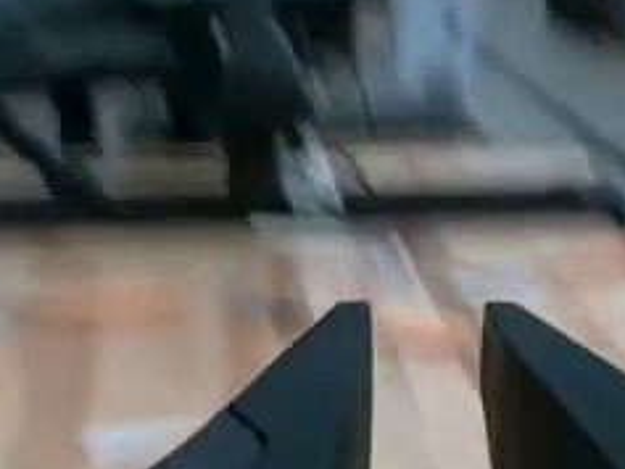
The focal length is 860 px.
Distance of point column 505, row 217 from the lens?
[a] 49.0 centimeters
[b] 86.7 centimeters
b
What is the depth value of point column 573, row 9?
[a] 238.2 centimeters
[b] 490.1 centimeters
b
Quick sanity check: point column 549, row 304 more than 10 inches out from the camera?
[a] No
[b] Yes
b
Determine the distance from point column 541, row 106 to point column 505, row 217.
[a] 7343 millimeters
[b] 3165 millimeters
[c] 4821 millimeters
b
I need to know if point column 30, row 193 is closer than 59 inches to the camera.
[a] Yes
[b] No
a
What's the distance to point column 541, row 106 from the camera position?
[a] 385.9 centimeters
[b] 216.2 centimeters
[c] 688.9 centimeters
a
